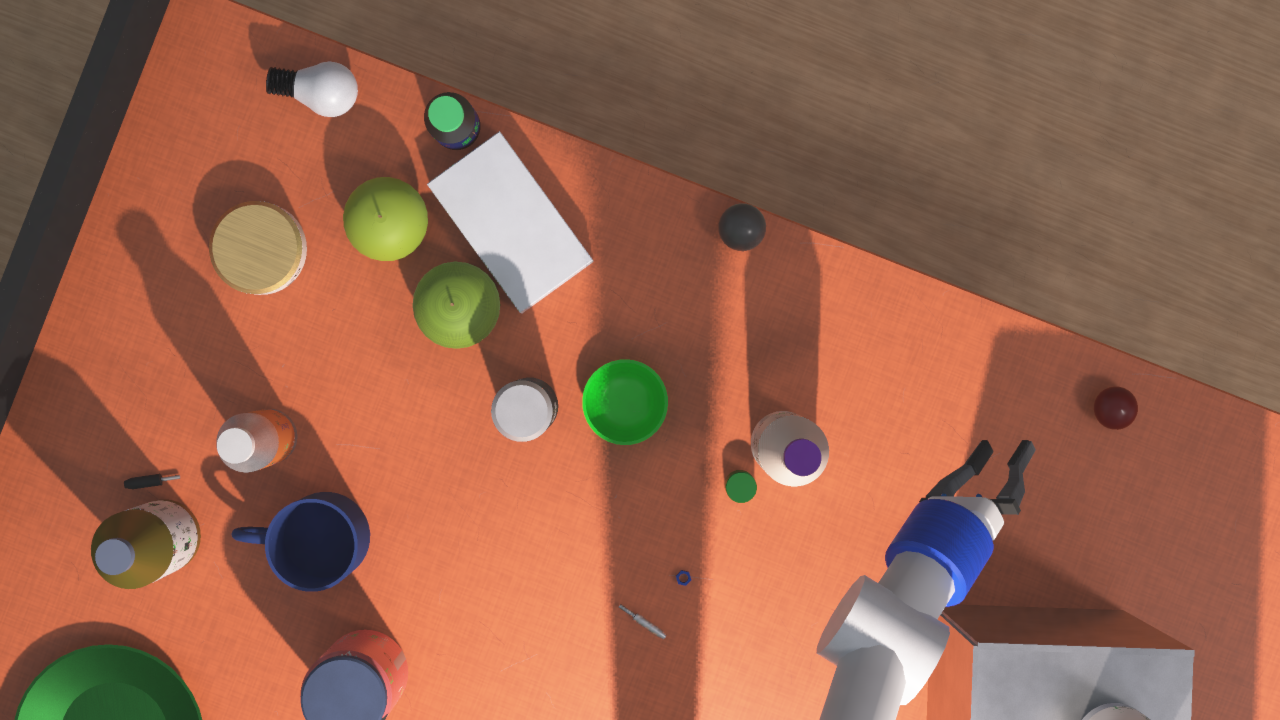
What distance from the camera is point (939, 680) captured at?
181.7 cm

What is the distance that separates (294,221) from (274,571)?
31.8 centimetres

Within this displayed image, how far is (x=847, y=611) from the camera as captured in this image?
1.527 metres

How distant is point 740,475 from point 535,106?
3.405ft

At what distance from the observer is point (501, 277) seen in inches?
72.70

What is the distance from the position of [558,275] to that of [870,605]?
48.5 centimetres

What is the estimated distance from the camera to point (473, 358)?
1883 mm

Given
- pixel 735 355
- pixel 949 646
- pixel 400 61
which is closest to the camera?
pixel 949 646

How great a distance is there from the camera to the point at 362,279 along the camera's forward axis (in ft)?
6.175

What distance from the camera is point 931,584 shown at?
155.7 centimetres

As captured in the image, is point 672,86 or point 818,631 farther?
point 672,86

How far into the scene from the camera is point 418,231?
6.002 feet

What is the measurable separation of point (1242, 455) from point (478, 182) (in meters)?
0.749

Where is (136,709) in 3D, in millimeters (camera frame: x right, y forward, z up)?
(-467, 1882, -324)

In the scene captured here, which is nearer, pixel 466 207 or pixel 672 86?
pixel 466 207

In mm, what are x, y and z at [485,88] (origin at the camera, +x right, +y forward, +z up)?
(-210, 2759, 369)

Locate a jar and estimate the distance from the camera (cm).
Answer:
(355,679), 173.6 cm

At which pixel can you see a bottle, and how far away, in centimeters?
(790, 448), 165.3 centimeters

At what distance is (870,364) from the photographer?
1.883m
